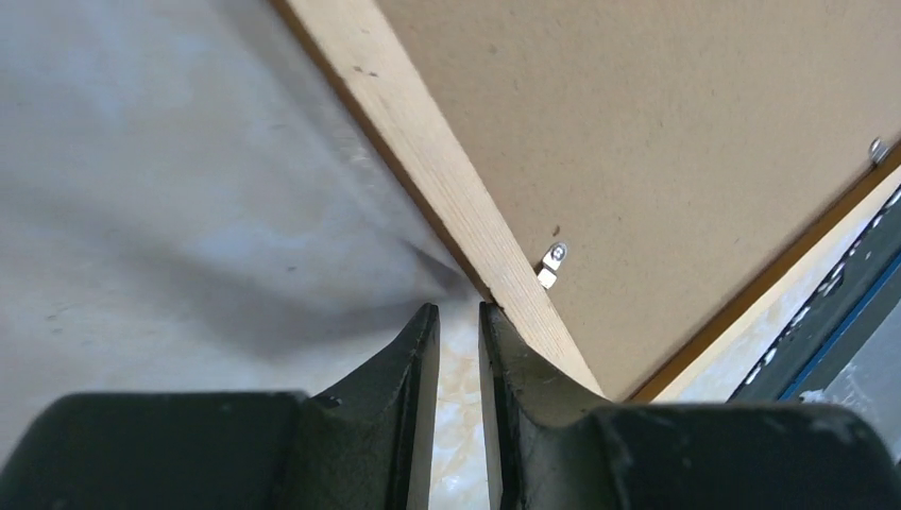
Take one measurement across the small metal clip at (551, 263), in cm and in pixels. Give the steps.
Physical size ≈ 1.7 cm
Endpoints: (542, 286), (560, 242)
Apparent size = √((560 − 542)² + (286 − 242)²) = 48 px
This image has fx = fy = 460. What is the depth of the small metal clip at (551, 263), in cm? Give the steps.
Distance = focal length × physical size ÷ apparent size = 460 × 1.7 ÷ 48 = 16.3 cm
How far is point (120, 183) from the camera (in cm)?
9.8
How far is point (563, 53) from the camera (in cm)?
13.4
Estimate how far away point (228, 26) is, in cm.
9.5
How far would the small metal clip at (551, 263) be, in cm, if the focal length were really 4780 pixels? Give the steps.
Distance = focal length × physical size ÷ apparent size = 4780 × 1.7 ÷ 48 = 169.3 cm
